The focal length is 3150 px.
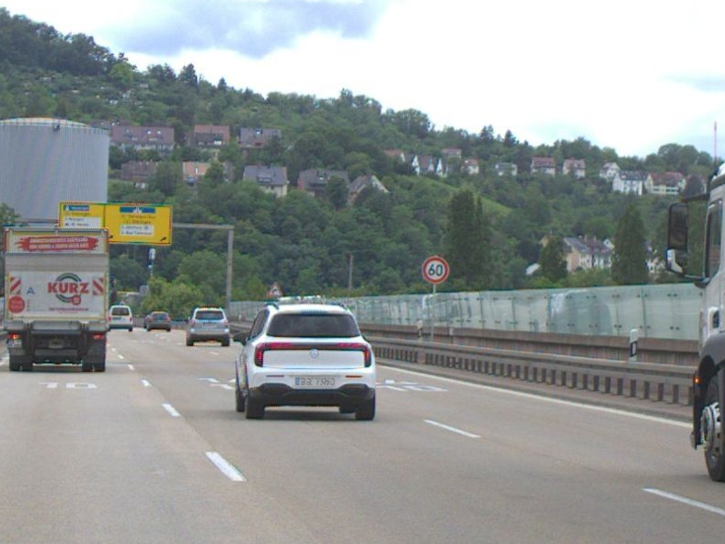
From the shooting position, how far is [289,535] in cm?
2157

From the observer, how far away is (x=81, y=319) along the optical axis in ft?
249

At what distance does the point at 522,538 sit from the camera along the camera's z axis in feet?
71.2

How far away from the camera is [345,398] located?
44.3 metres
